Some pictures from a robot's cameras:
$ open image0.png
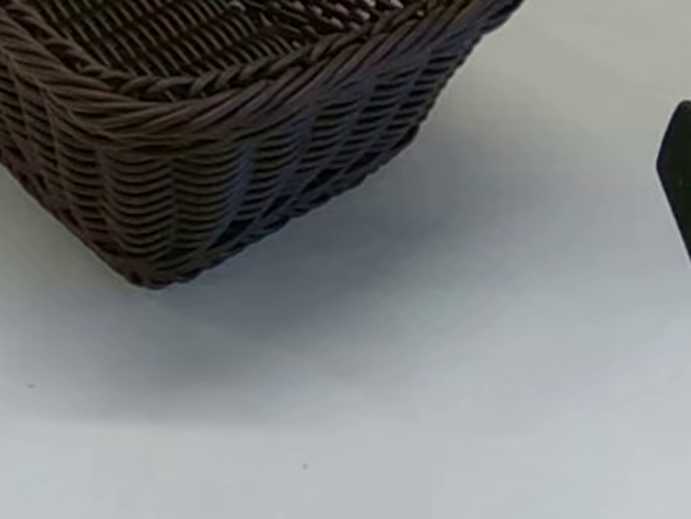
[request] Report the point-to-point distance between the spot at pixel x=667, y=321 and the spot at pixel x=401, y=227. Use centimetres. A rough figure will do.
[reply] about 9 cm
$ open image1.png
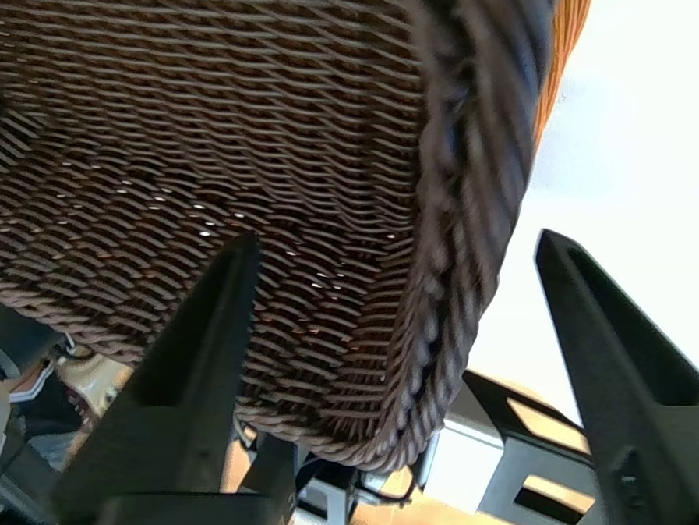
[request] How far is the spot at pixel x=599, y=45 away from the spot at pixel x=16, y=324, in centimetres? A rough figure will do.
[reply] about 53 cm
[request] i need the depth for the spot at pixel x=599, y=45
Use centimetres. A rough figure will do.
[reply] about 22 cm
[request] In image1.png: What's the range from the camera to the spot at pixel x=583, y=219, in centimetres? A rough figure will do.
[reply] about 27 cm
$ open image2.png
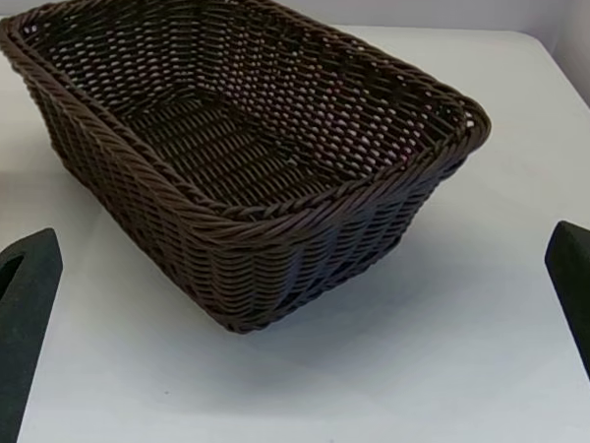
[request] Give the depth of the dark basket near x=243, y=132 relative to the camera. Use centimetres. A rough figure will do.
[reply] about 52 cm
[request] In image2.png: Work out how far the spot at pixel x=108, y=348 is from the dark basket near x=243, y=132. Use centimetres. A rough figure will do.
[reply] about 24 cm
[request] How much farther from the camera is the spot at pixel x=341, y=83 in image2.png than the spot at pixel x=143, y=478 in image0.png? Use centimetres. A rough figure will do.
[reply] 19 cm
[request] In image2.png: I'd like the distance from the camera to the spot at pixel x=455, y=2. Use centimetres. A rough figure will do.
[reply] about 72 cm
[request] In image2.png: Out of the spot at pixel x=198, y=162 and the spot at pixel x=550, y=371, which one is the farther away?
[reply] the spot at pixel x=198, y=162
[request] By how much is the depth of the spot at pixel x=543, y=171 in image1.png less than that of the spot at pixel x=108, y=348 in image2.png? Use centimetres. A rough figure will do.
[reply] 7 cm
